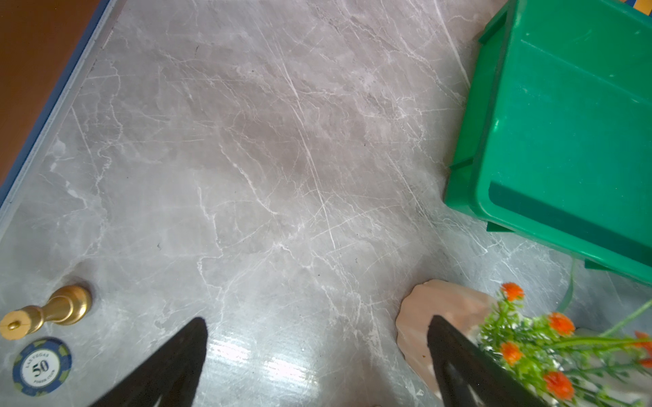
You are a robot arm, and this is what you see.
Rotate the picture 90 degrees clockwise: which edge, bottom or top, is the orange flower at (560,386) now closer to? Bottom.
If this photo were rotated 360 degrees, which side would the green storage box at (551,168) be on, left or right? Right.
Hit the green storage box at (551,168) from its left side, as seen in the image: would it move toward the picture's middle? No.
